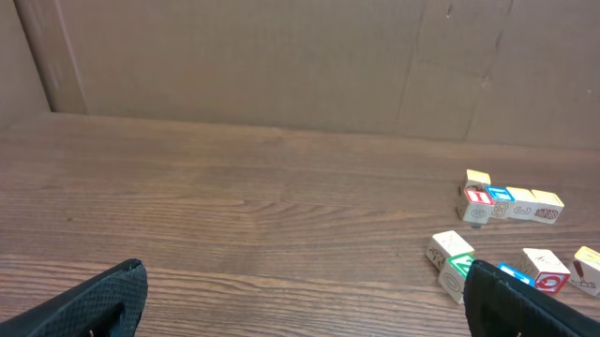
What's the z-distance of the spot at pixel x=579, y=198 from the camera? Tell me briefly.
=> 17.9 in from the camera.
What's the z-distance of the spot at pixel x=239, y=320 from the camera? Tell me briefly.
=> 10.1 in from the camera.
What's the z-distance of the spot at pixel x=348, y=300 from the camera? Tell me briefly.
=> 11.1 in from the camera.
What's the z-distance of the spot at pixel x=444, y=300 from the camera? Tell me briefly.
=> 11.3 in from the camera.
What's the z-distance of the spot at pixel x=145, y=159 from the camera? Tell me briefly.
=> 18.8 in from the camera.
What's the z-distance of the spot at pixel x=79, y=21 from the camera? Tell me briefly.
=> 21.5 in from the camera.
